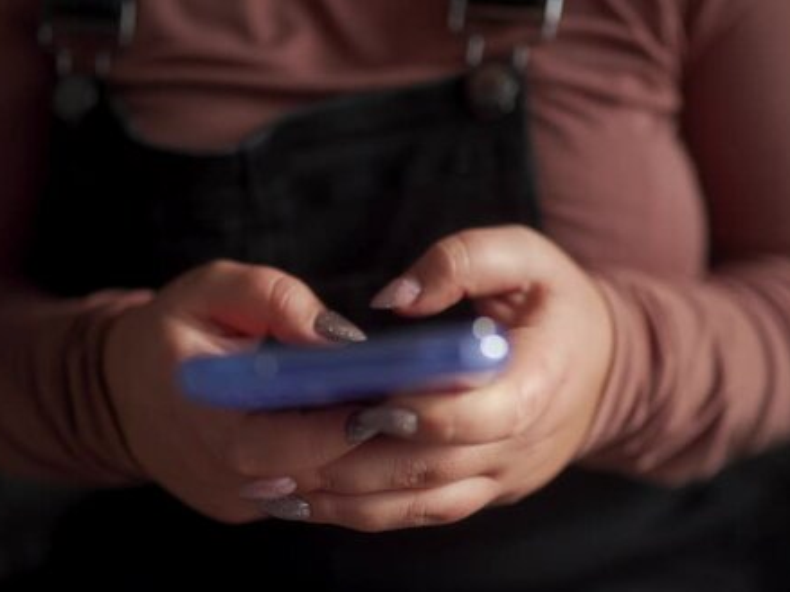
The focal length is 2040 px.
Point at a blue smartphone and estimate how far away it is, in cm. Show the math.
Location: (348, 369)
Endpoints: (182, 387), (506, 348)
Apparent span = √((506 − 182)² + (387 − 348)²) = 326 px
Physical span ≈ 11.5 cm
Distance from the camera = focal length × physical span ÷ apparent span = 2040 × 11.5 ÷ 326 = 72.0 cm
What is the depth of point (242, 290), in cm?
82.3
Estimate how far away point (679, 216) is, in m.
1.027
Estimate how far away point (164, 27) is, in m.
0.981
